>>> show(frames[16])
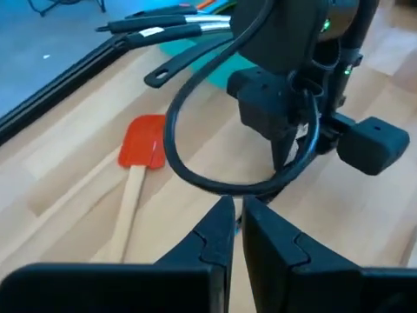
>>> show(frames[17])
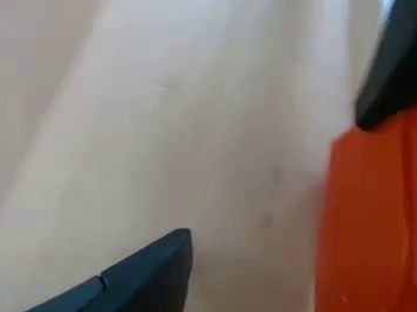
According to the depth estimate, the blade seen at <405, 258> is 6.9 centimeters from the camera.
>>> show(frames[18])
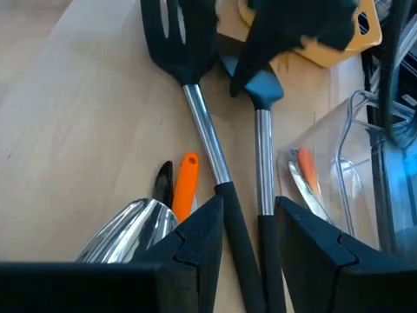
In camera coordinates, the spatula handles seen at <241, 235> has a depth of 24.5 centimeters.
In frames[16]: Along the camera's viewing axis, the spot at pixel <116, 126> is 41.0 centimeters out.
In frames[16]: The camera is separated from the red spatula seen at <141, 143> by 37.9 centimeters.
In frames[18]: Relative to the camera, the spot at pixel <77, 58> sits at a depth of 24.7 centimeters.
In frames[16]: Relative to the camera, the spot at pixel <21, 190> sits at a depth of 37.1 centimeters.
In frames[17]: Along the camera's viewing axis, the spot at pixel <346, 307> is 8.3 centimeters out.
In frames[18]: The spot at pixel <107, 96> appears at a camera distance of 24.7 centimeters.
